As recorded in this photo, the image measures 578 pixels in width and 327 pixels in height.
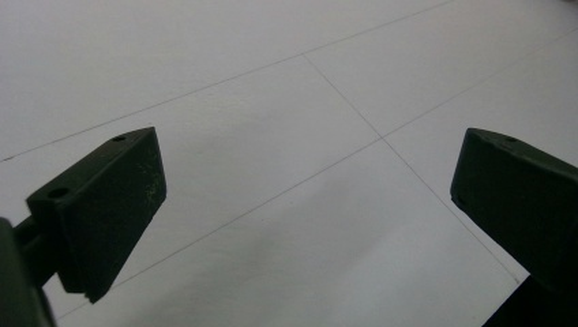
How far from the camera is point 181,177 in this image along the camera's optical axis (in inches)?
6.50

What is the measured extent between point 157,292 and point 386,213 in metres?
0.124

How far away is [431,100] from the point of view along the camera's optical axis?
0.221 m

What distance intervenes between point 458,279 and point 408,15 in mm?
237

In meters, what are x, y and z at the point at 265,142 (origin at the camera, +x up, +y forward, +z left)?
(0.013, 0.184, 0.015)

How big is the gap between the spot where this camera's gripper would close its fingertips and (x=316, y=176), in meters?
0.070

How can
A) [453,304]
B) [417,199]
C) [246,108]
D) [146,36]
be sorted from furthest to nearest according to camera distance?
1. [146,36]
2. [246,108]
3. [417,199]
4. [453,304]

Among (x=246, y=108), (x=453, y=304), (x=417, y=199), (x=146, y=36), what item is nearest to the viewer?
(x=453, y=304)

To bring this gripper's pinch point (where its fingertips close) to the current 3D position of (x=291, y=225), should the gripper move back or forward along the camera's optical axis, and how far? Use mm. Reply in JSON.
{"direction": "forward", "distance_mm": 50}

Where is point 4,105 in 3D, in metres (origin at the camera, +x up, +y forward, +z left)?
(0.035, 0.175, 0.169)

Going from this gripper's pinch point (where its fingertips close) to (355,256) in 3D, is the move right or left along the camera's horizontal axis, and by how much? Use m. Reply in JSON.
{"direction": "right", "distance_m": 0.030}

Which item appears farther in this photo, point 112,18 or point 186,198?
point 112,18

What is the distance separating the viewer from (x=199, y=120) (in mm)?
187

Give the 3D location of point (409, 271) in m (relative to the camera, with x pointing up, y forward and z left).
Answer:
(-0.056, 0.152, -0.062)

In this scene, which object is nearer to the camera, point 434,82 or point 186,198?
point 186,198

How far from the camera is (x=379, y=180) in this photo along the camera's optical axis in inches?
7.05

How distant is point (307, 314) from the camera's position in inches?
5.37

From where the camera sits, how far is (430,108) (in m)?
0.216

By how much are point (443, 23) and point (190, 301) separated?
1.012ft

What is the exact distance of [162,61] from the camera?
0.210 m

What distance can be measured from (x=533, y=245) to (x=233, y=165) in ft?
0.456

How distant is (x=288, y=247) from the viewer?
0.152m

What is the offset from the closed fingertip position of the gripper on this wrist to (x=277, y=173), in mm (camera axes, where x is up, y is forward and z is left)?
(-10, 66, 12)

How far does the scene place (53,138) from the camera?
168mm

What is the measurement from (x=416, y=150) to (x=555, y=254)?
13.7 centimetres

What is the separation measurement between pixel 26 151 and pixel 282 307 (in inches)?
6.34

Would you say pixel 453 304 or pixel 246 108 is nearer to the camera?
pixel 453 304
